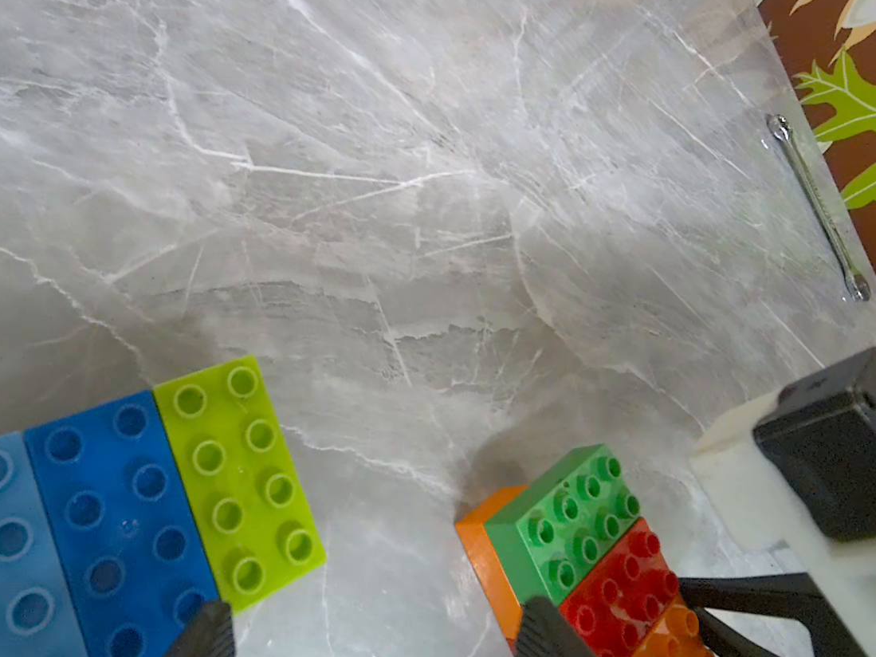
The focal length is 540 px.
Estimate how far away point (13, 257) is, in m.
0.181
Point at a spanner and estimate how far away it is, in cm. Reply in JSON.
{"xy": [817, 206], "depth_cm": 50.0}
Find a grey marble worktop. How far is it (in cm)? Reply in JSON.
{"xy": [193, 143], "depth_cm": 22.4}
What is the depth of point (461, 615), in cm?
21.8
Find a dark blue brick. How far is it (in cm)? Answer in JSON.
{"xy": [123, 533], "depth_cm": 13.7}
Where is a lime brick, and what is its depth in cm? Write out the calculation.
Position in the image: (243, 481)
Opposite edges: (189, 503), (295, 467)
Size in pixels = sqrt((295 - 189)^2 + (503 - 467)^2) = 112 px
Real size ≈ 3.1 cm
Distance = focal length * real size / size in pixels = 540 * 3.1 / 112 = 14.9 cm
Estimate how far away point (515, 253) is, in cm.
29.6
